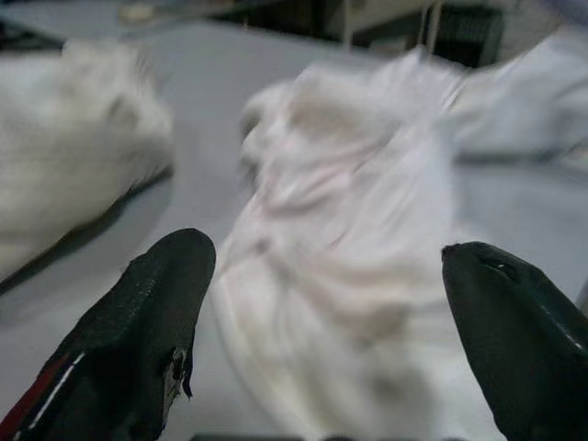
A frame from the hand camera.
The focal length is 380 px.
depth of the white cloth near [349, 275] I'd say 17cm.
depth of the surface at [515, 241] I'd say 22cm.
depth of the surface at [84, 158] I'd say 20cm.
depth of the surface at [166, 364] I'd say 7cm.
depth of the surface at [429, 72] I'd say 32cm.
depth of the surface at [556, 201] I'd say 24cm.
